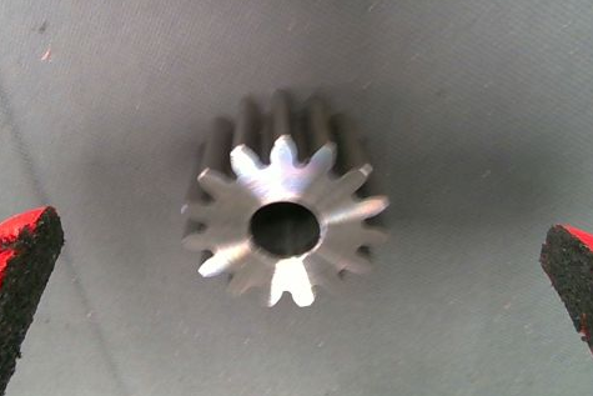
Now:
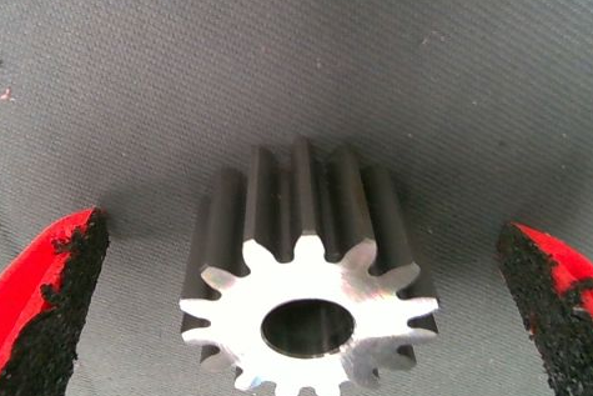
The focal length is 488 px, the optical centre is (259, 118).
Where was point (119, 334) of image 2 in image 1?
[127, 281]
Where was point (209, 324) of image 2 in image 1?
[205, 228]
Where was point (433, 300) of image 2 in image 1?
[381, 201]
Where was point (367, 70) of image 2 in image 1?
[327, 32]
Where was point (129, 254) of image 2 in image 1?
[137, 200]
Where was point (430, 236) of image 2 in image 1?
[387, 179]
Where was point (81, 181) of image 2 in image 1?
[102, 132]
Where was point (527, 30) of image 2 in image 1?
out of view
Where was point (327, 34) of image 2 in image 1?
[295, 3]
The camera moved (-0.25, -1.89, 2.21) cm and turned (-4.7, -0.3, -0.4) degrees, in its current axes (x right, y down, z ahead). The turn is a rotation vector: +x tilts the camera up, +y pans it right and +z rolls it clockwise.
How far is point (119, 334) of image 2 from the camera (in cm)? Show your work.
In image 1: (127, 281)
Lens distortion: small
Corrected for the turn = (127, 281) rotated by (4.7, 0.3, 0.4) degrees = (132, 237)
Disparity in y = 237 - 334 = -97 px
Pixels from centre = 237 - 118 = 119 px
Depth = (focal length · move down - pixels from centre · move ahead) / disparity = (488 · (-1.89) - 119 · 2.21) / (-97) = (-922.32 - 262.99) / (-97) = -1185.31 / (-97) = 12.2 cm
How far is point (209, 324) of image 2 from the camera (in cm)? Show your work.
In image 1: (205, 228)
Lens distortion: small
Corrected for the turn = (205, 228) rotated by (4.7, 0.3, 0.4) degrees = (208, 186)
Disparity in y = 186 - 324 = -138 px
Pixels from centre = 186 - 118 = 68 px
Depth = (focal length · move down - pixels from centre · move ahead) / disparity = (488 · (-1.89) - 68 · 2.21) / (-138) = (-922.32 - 150.28) / (-138) = -1072.6 / (-138) = 7.8 cm
